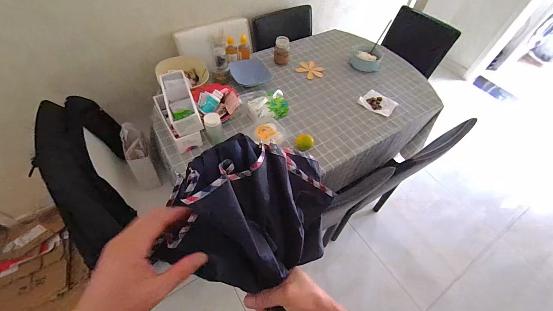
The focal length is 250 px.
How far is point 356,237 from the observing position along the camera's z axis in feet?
5.653

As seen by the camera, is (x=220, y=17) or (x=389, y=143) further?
(x=220, y=17)

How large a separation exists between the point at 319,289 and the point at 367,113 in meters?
0.976

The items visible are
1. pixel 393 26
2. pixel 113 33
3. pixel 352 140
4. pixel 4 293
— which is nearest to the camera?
pixel 352 140

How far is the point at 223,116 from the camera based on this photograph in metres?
1.036

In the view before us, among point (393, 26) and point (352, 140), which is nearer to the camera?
point (352, 140)

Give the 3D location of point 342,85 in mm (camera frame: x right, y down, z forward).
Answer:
(340, -358, 1276)

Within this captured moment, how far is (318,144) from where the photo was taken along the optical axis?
1019mm

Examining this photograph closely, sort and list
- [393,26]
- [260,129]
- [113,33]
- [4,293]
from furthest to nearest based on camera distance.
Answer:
[393,26], [4,293], [113,33], [260,129]

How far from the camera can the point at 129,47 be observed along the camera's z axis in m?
1.207

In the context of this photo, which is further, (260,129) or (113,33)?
(113,33)

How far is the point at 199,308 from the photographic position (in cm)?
150.5

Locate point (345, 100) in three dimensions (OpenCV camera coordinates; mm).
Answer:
(338, -269, 1210)

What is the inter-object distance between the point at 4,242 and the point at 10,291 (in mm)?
335

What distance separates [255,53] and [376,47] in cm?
68.9

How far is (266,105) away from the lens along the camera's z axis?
1025 mm

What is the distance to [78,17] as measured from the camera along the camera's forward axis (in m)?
1.040

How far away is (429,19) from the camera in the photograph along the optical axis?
60.57 inches

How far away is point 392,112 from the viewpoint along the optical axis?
1184 millimetres

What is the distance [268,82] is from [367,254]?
1.256 m

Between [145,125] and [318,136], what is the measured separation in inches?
38.65

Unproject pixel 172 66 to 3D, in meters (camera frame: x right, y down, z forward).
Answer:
(-0.499, -0.425, 1.190)

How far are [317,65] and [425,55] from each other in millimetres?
769
